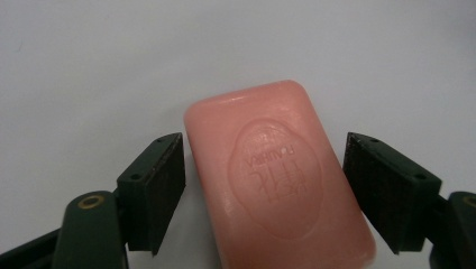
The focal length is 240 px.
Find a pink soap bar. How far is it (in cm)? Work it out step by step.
Location: (287, 222)
Opposite edges: (207, 203), (340, 168)
Apparent size = √((340 − 207)² + (203 − 168)²) = 138 px
Real size ≈ 5.1 cm
Distance = focal length × real size ÷ apparent size = 240 × 5.1 ÷ 138 = 8.9 cm
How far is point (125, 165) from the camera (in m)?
0.114
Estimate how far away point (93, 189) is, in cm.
10.9
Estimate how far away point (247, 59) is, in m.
0.138
